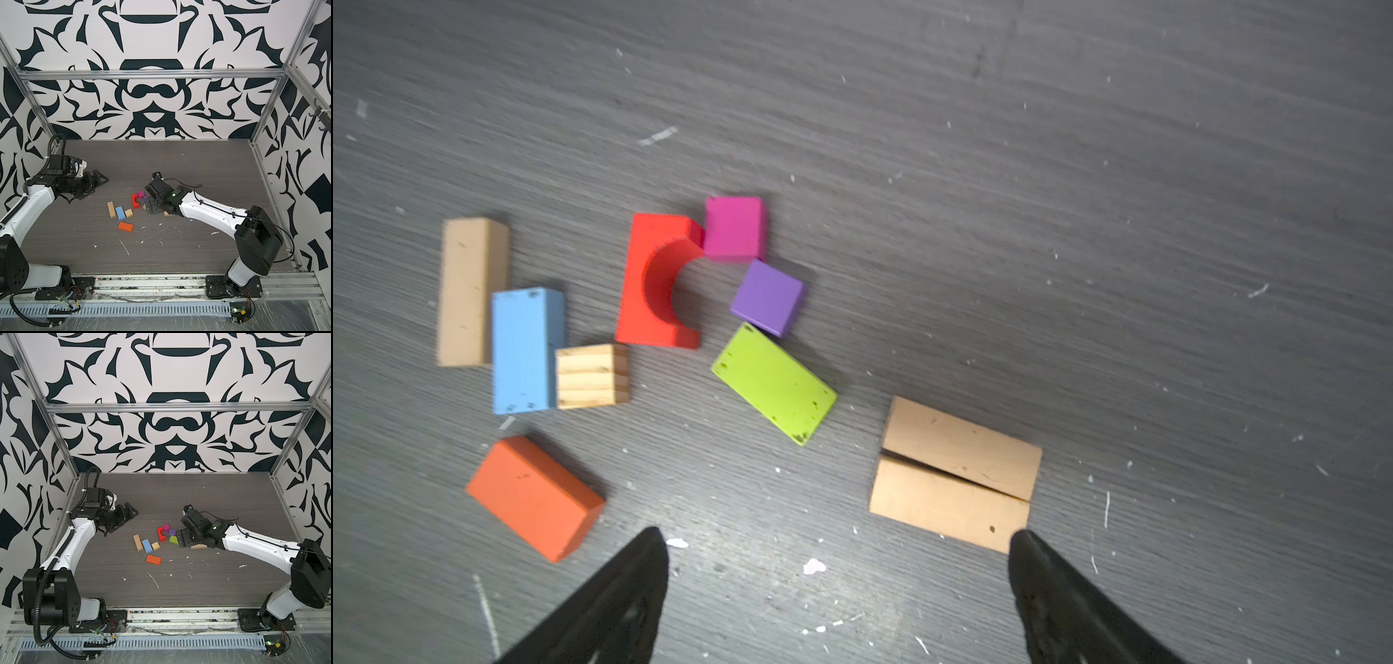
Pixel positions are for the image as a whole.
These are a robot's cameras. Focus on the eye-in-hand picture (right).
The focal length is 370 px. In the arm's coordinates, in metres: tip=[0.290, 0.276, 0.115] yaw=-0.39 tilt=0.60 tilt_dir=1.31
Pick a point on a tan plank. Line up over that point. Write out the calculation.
Tan plank: at (472, 290)
Where the gripper would land: (856, 461)
Gap right in the image ~ -0.204 m
Gap up in the image ~ 0.085 m
Image right, in the arm's axes = (cos(yaw), sin(yaw)) = (cos(-0.39), sin(-0.39)) = (0.925, -0.380)
Image up, in the arm's axes = (-sin(yaw), cos(yaw)) = (0.380, 0.925)
Move = gap right * image right + gap up * image up = -0.204 * (0.925, -0.380) + 0.085 * (0.380, 0.925) = (-0.156, 0.156) m
Target = tip + move = (0.290, 0.276) + (-0.156, 0.156) = (0.134, 0.432) m
Length of the move = sqrt((-0.156)**2 + 0.156**2) = 0.221 m
Already lined up (within 0.02 m)? 0.221 >= 0.02, so no
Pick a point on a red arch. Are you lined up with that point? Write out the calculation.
Red arch: at (650, 281)
Where the gripper would land: (856, 461)
Gap right in the image ~ -0.100 m
Gap up in the image ~ 0.086 m
Image right, in the arm's axes = (cos(yaw), sin(yaw)) = (cos(-0.39), sin(-0.39)) = (0.925, -0.380)
Image up, in the arm's axes = (-sin(yaw), cos(yaw)) = (0.380, 0.925)
Move = gap right * image right + gap up * image up = -0.100 * (0.925, -0.380) + 0.086 * (0.380, 0.925) = (-0.060, 0.118) m
Target = tip + move = (0.290, 0.276) + (-0.060, 0.118) = (0.230, 0.394) m
Length of the move = sqrt((-0.060)**2 + 0.118**2) = 0.132 m
Lined up (within 0.02 m)? 0.132 >= 0.02, so no
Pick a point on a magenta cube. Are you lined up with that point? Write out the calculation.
Magenta cube: at (733, 227)
Where the gripper would land: (856, 461)
Gap right in the image ~ -0.062 m
Gap up in the image ~ 0.114 m
Image right, in the arm's axes = (cos(yaw), sin(yaw)) = (cos(-0.39), sin(-0.39)) = (0.925, -0.380)
Image up, in the arm's axes = (-sin(yaw), cos(yaw)) = (0.380, 0.925)
Move = gap right * image right + gap up * image up = -0.062 * (0.925, -0.380) + 0.114 * (0.380, 0.925) = (-0.014, 0.129) m
Target = tip + move = (0.290, 0.276) + (-0.014, 0.129) = (0.276, 0.405) m
Length of the move = sqrt((-0.014)**2 + 0.129**2) = 0.130 m
Lined up (within 0.02 m)? 0.130 >= 0.02, so no
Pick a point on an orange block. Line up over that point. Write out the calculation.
Orange block: at (532, 496)
Where the gripper would land: (856, 461)
Gap right in the image ~ -0.161 m
Gap up in the image ~ -0.014 m
Image right, in the arm's axes = (cos(yaw), sin(yaw)) = (cos(-0.39), sin(-0.39)) = (0.925, -0.380)
Image up, in the arm's axes = (-sin(yaw), cos(yaw)) = (0.380, 0.925)
Move = gap right * image right + gap up * image up = -0.161 * (0.925, -0.380) + (-0.014) * (0.380, 0.925) = (-0.154, 0.048) m
Target = tip + move = (0.290, 0.276) + (-0.154, 0.048) = (0.136, 0.324) m
Length of the move = sqrt((-0.154)**2 + 0.048**2) = 0.161 m
Already lined up (within 0.02 m)? 0.161 >= 0.02, so no
